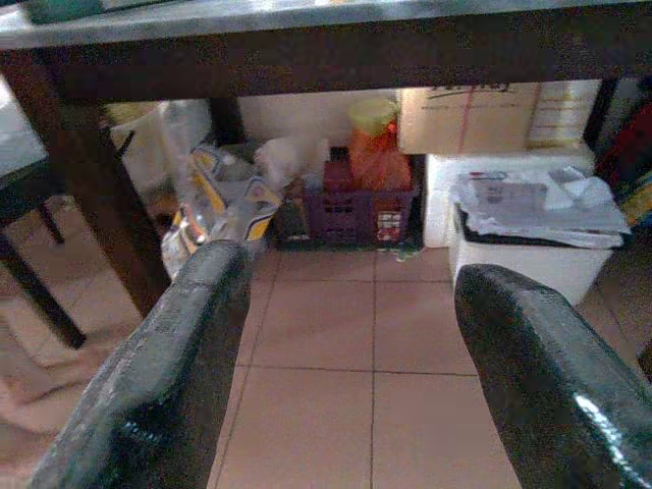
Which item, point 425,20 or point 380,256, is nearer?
point 425,20

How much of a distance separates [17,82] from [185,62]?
0.231 meters

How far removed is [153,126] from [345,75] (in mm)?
759

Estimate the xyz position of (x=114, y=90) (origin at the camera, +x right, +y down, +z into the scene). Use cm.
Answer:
(-27.0, -19.1, 52.3)

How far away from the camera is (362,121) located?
1.030 metres

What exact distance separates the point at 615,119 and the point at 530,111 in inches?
14.35

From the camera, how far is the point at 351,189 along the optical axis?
3.669 feet

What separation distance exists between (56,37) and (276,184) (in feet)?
2.167

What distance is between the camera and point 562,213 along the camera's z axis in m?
0.872

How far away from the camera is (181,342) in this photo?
6.3 centimetres

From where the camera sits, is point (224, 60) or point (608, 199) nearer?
point (224, 60)

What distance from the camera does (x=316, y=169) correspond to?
45.02 inches

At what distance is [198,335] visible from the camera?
0.215ft

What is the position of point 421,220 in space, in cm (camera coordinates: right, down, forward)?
(26.3, -5.8, 116.3)

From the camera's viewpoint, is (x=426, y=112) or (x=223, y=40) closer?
(x=223, y=40)

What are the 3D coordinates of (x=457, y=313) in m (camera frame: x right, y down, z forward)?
(0.034, 0.019, 0.109)

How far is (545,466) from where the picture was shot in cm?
6.5

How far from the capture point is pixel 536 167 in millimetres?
976

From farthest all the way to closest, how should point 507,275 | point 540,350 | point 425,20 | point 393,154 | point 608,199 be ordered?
point 393,154 > point 608,199 > point 425,20 > point 507,275 > point 540,350

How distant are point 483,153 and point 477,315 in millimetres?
1004

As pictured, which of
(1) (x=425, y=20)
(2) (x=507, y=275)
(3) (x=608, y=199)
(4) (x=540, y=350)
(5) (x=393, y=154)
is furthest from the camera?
(5) (x=393, y=154)

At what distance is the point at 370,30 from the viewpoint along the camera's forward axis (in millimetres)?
430

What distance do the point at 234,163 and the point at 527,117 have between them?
2.346 ft
